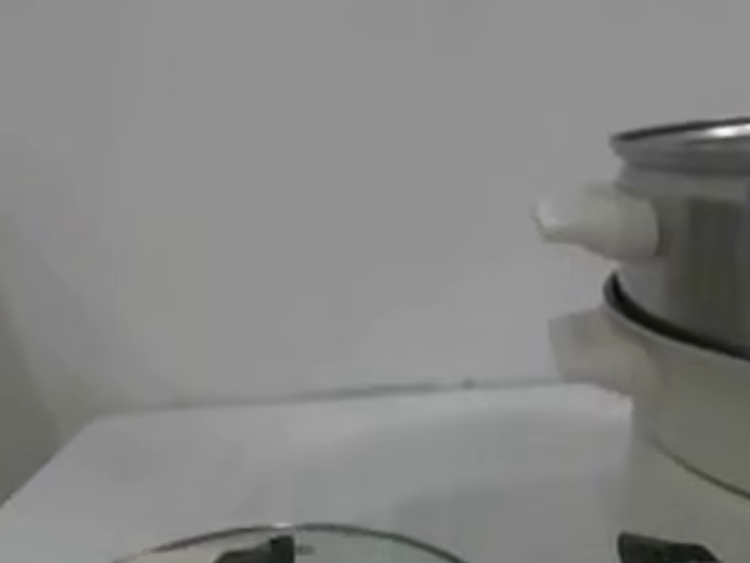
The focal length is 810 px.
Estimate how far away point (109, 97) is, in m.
0.645
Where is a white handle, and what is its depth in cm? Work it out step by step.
Pixel: (603, 218)
Edge pixels: (541, 202), (657, 236)
Span in the image = √((657 − 541)² + (236 − 202)²) = 121 px
Physical span ≈ 5.3 cm
Distance = focal length × physical span / span in the image = 810 × 5.3 / 121 = 35.5 cm
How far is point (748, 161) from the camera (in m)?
0.276
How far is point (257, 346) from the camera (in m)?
0.703
